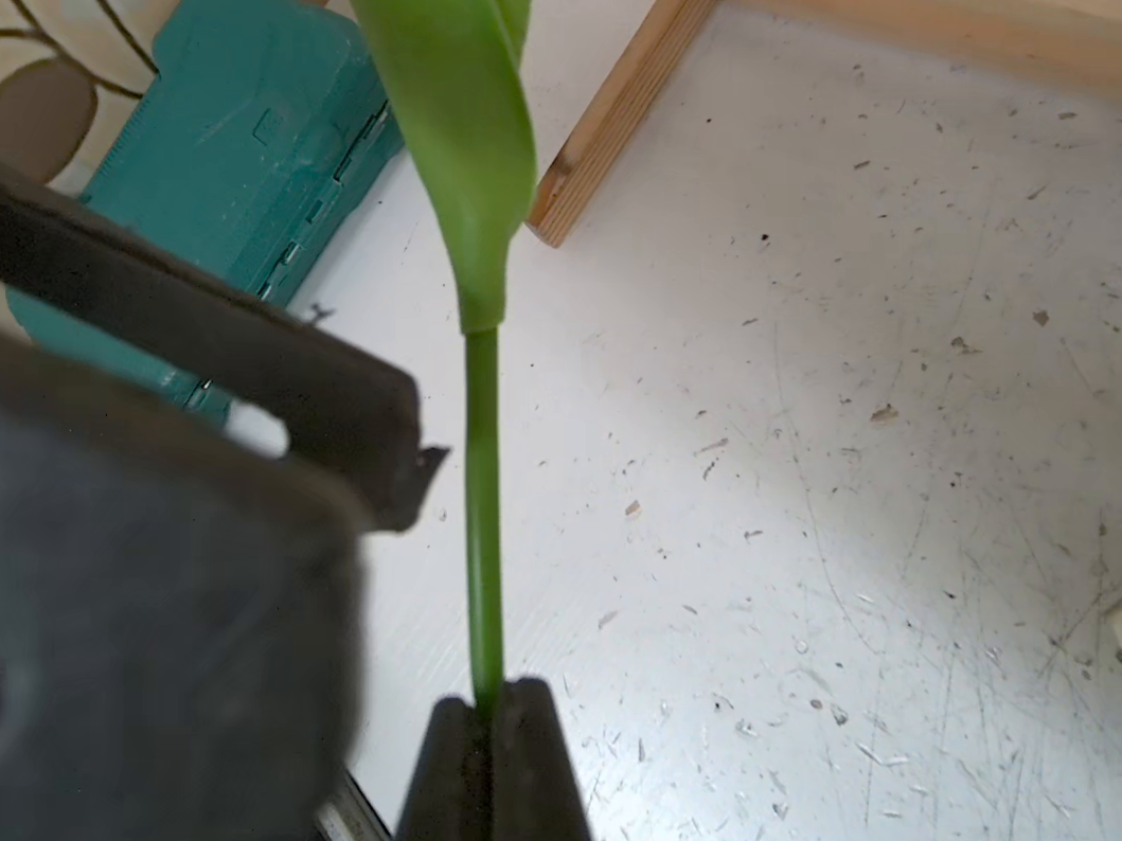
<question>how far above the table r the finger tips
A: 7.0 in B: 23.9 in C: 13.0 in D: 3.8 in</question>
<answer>A</answer>
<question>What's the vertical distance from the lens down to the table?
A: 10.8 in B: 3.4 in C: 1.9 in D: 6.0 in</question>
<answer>A</answer>
